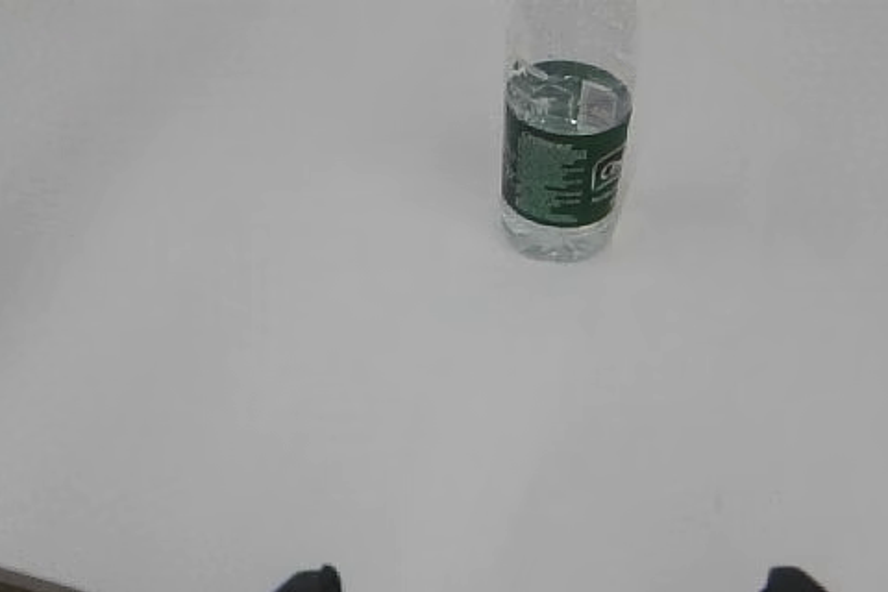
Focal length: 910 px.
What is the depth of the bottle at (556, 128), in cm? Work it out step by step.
Real size: about 5.8 cm
Opposite edges: (505, 127), (627, 131)
Apparent size = sqrt((627 - 505)^2 + (131 - 127)^2) = 122 px
Depth = focal length * real size / apparent size = 910 * 5.8 / 122 = 43.3 cm
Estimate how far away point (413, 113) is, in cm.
54.2
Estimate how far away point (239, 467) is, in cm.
38.8
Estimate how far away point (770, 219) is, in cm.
51.0
